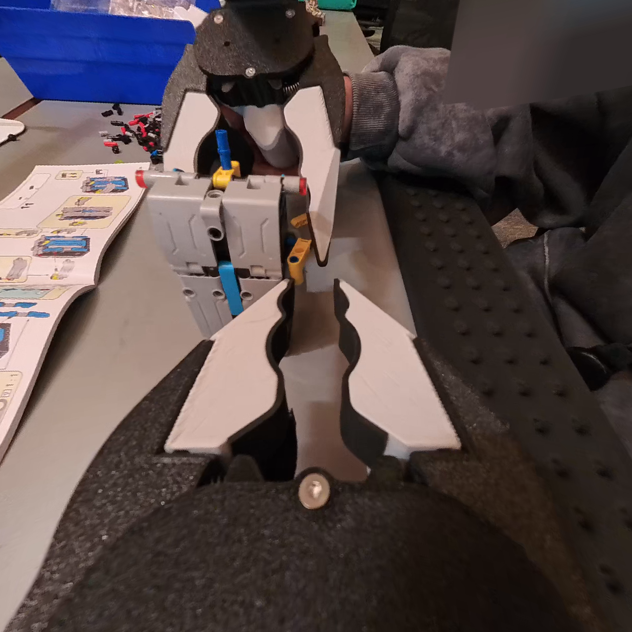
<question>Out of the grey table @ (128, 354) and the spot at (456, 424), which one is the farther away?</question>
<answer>The grey table @ (128, 354)</answer>
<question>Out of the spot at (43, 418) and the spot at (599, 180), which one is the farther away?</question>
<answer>The spot at (599, 180)</answer>
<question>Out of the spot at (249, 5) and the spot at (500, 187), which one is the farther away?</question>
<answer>The spot at (500, 187)</answer>
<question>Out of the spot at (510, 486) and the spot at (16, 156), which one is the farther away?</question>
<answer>The spot at (16, 156)</answer>
